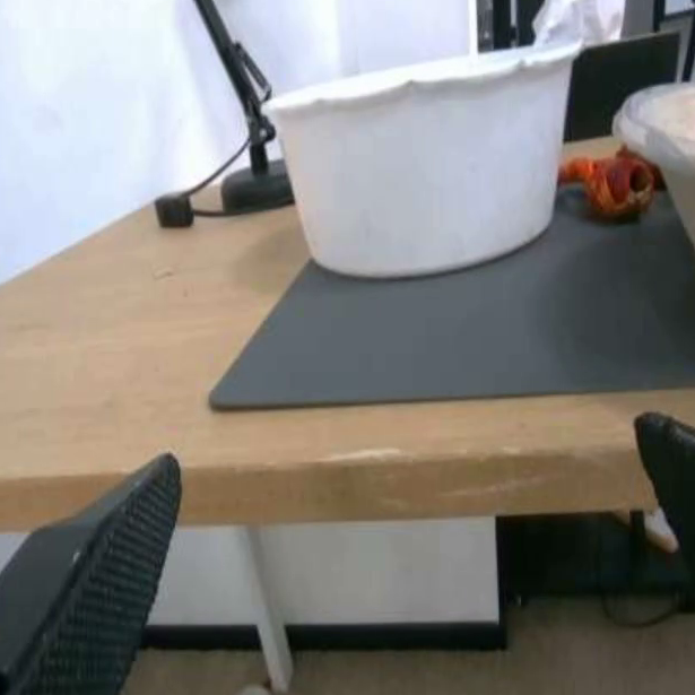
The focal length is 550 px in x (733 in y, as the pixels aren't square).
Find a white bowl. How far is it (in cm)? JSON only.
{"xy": [424, 165], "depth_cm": 31.6}
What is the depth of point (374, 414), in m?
0.232
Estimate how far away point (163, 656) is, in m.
1.209
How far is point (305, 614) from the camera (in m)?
1.145
